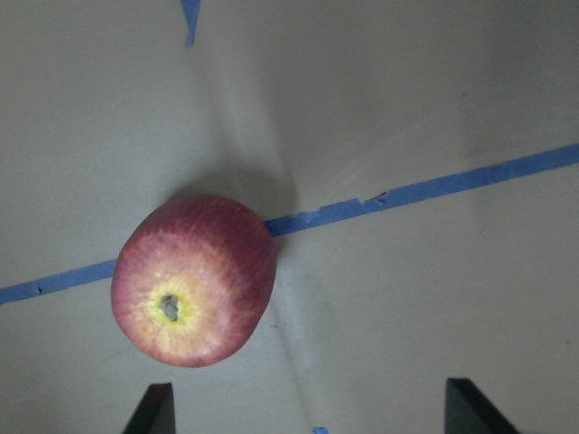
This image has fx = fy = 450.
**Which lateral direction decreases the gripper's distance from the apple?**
left

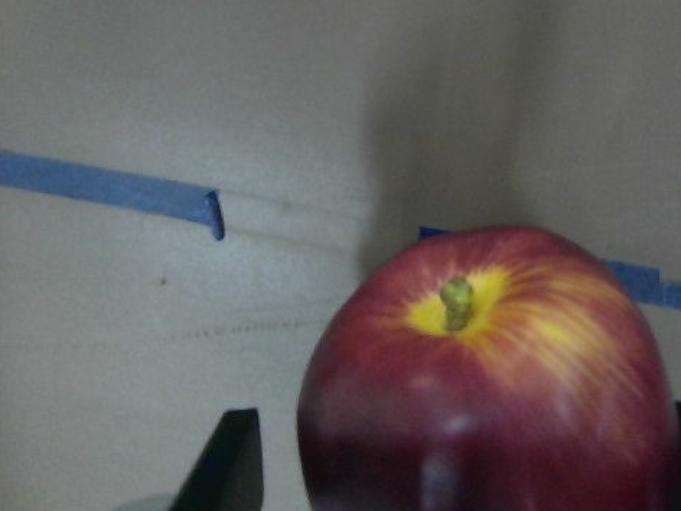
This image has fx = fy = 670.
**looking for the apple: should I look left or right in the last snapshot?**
right

